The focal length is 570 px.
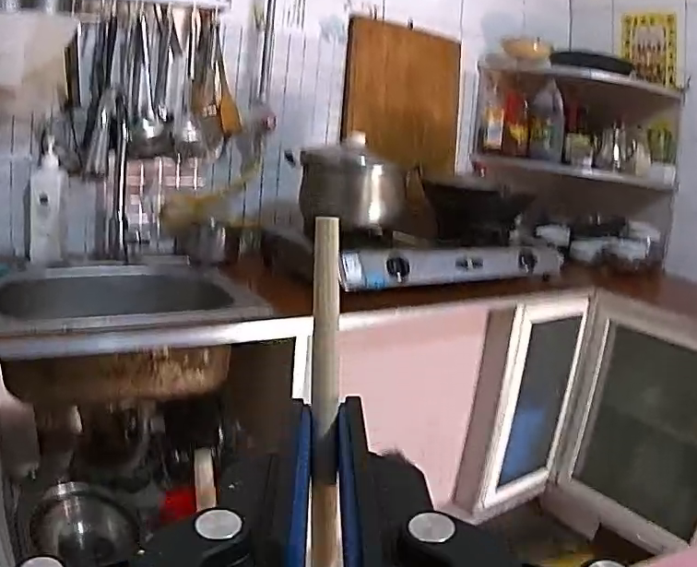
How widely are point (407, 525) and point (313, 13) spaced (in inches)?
62.27

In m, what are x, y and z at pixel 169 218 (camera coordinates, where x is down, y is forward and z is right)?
(-0.155, 1.319, -0.430)

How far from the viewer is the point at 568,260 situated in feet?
5.969

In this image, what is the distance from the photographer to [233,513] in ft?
0.262

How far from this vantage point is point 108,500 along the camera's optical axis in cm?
102.9

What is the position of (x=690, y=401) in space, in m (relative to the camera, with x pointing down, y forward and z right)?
(0.298, 1.235, 0.866)

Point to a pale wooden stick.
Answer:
(324, 316)

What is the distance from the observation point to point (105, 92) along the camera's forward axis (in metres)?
0.989

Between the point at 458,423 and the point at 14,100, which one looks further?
the point at 458,423

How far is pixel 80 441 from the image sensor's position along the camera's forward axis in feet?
4.070

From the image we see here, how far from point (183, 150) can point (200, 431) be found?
0.670 metres

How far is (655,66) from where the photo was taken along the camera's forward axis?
176.0 cm

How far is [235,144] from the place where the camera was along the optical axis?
1.381 m

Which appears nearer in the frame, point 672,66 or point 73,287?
point 73,287

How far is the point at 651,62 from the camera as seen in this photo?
69.69 inches

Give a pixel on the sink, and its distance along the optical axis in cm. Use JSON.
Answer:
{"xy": [111, 298], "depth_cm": 97.3}

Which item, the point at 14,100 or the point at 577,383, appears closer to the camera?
the point at 14,100

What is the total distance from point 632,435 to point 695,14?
1.450 meters

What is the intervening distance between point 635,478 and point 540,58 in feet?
4.367
